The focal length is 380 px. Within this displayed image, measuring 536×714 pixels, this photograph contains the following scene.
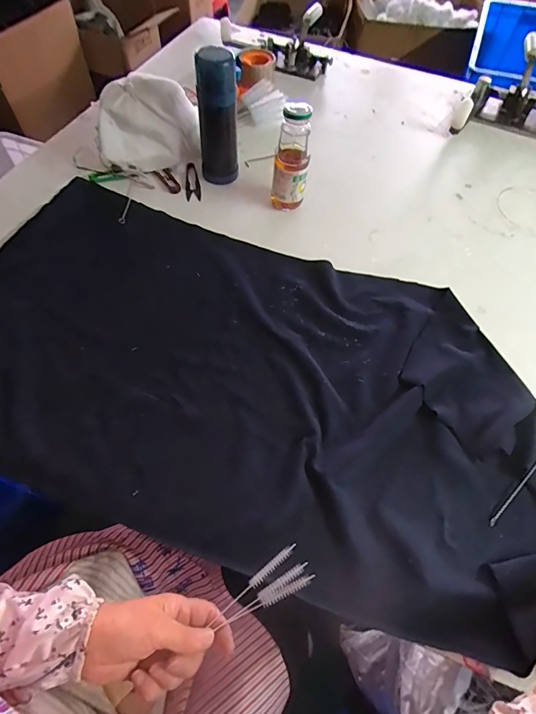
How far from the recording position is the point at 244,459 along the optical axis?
0.46 metres

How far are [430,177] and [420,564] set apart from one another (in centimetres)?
70.9

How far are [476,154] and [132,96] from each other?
710 mm

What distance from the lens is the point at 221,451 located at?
468mm

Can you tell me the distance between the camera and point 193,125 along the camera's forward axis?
2.287 feet

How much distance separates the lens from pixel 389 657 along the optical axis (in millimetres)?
823

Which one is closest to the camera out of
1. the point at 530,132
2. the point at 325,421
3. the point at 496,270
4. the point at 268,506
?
the point at 268,506

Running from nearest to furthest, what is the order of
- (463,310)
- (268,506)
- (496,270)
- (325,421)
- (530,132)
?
(268,506) → (325,421) → (463,310) → (496,270) → (530,132)

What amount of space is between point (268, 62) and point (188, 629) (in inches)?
39.38

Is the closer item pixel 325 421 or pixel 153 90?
pixel 325 421

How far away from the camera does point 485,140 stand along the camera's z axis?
859 mm

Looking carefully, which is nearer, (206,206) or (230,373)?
(230,373)

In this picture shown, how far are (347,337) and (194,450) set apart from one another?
272 mm

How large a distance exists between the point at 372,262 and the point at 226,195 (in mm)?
294

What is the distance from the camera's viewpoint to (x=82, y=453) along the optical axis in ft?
1.55

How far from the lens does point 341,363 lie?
548 mm

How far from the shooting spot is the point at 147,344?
0.54 m

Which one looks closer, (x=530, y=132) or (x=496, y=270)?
(x=496, y=270)

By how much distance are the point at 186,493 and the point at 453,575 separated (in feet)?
1.01

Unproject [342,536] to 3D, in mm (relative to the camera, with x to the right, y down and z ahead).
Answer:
(84, 202, 431)

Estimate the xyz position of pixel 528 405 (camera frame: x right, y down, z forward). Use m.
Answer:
(0.347, 0.064, 0.512)

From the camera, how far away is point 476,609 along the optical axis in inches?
15.71

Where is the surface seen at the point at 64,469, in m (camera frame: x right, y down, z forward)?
(-0.245, 0.135, 0.462)
